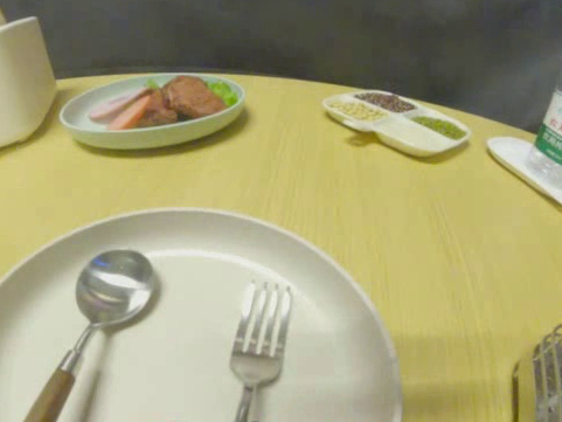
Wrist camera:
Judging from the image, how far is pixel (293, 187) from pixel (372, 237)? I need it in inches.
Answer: 3.3 inches.
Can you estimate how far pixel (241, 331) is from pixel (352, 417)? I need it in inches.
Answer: 2.9 inches.
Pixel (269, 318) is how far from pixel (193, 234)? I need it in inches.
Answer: 3.0 inches.
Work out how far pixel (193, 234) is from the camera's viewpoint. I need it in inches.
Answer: 8.9 inches.
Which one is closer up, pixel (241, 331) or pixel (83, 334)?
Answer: Pixel (83, 334).
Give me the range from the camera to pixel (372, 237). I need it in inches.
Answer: 10.7 inches.
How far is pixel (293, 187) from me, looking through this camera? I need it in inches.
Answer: 12.6 inches.
